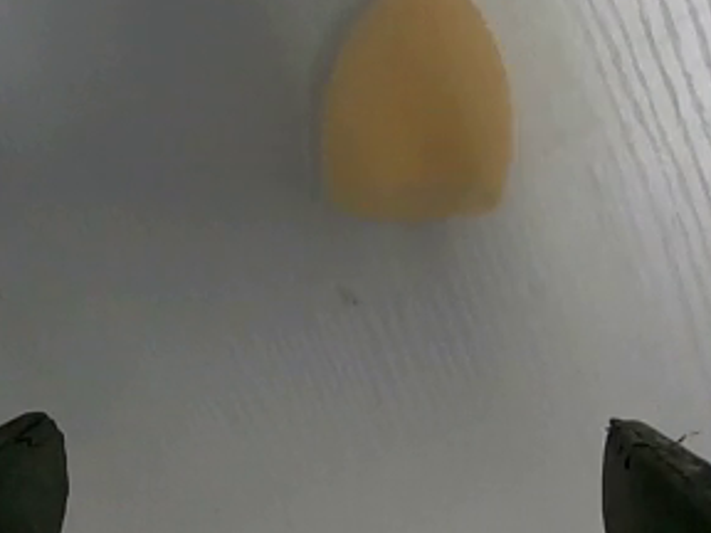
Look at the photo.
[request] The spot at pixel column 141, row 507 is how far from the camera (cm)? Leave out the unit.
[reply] 27.2
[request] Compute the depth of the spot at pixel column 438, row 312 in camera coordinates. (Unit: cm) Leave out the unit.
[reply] 24.3
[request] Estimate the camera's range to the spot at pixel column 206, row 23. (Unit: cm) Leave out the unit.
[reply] 22.5
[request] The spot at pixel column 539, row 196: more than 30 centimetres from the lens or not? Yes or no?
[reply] No.
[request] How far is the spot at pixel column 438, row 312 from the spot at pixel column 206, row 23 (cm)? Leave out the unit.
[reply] 8.8
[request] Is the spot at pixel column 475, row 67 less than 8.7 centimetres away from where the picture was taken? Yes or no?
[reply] No.
